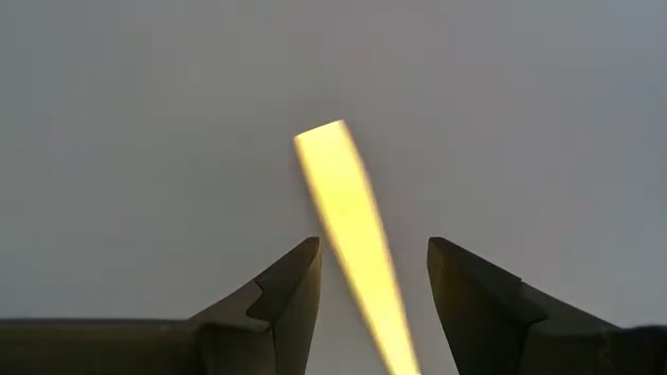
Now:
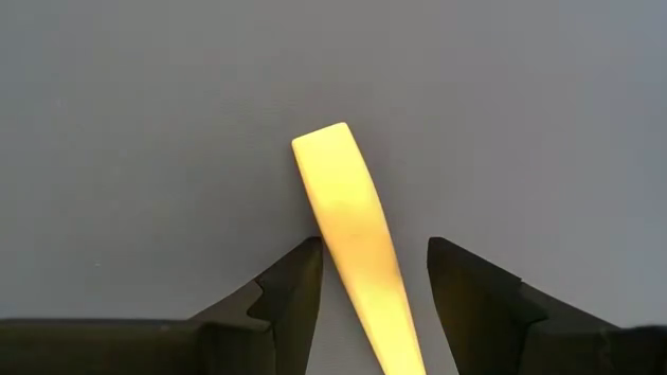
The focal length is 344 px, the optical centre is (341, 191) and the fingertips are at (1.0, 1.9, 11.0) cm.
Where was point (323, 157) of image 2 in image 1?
[317, 153]
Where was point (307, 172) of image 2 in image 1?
[308, 168]
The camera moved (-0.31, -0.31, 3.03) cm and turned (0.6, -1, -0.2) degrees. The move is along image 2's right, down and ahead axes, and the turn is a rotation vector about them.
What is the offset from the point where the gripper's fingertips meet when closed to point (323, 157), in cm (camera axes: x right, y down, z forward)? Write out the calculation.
Same point in image 1: (317, 153)
Lens distortion: small
With the camera's turn undone = (317, 153) rotated by (-0.6, 1, 0.2) degrees = (323, 157)
Shift in x = 323 - 323 = 0 px, too small to triangulate
Depth ≈ 9.3 cm
Right of the camera = (x - centre x) * depth / focal length = (323 - 341) * 9.3 / 344 = -0.5 cm
Down from the camera = (y - centre y) * depth / focal length = (157 - 191) * 9.3 / 344 = -0.9 cm
From the fingertips = (right, down, depth) - fingertips = (-0.5, -0.9, 9.3) - (1.0, 1.9, 11.0) = (-1.5, -2.8, -1.7) cm
Would closing now pinch that exact spot? no
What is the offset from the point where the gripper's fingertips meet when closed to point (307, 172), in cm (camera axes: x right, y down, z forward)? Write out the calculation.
Same point in image 1: (308, 168)
Lens distortion: small
With the camera's turn undone = (308, 168) rotated by (-0.6, 1, 0.2) degrees = (314, 172)
Shift in x = 314 - 307 = 7 px, too small to triangulate
Depth ≈ 9.3 cm
Right of the camera = (x - centre x) * depth / focal length = (307 - 341) * 9.3 / 344 = -0.9 cm
Down from the camera = (y - centre y) * depth / focal length = (172 - 191) * 9.3 / 344 = -0.5 cm
From the fingertips = (right, down, depth) - fingertips = (-0.9, -0.5, 9.3) - (1.0, 1.9, 11.0) = (-1.9, -2.4, -1.7) cm
Would closing now pinch that exact spot? no
